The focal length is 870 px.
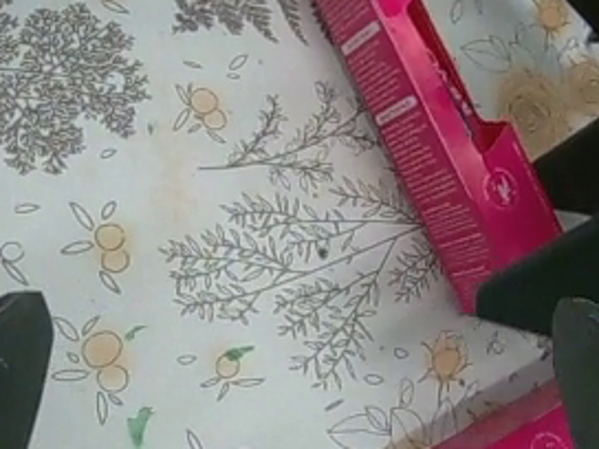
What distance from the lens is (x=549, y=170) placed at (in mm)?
331

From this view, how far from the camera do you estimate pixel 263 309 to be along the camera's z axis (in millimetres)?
303

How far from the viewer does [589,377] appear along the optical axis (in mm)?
134

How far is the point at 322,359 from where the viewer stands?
30.9 centimetres

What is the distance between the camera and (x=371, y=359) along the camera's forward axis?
318mm

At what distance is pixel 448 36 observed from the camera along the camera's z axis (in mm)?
366

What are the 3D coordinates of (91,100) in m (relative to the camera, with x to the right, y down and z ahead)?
(-0.070, -0.042, 0.291)

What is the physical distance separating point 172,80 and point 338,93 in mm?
67

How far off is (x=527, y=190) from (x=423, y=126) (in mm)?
44

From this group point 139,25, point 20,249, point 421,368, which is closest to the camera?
point 20,249

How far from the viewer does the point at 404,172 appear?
0.33 meters

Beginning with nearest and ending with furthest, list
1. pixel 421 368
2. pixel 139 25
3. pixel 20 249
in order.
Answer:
pixel 20 249, pixel 139 25, pixel 421 368

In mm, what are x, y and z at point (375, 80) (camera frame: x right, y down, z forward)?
(29, -54, 325)

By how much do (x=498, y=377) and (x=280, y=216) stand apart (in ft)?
0.36

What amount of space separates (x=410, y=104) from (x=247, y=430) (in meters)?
0.13

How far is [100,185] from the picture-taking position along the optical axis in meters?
0.29

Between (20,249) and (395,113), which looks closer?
(20,249)

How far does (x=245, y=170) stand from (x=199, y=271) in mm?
41

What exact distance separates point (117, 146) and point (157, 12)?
0.175 ft

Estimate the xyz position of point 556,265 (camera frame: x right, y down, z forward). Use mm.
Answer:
(73, 12, 245)

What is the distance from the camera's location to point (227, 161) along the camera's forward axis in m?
0.31

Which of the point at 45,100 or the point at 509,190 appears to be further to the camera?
the point at 509,190
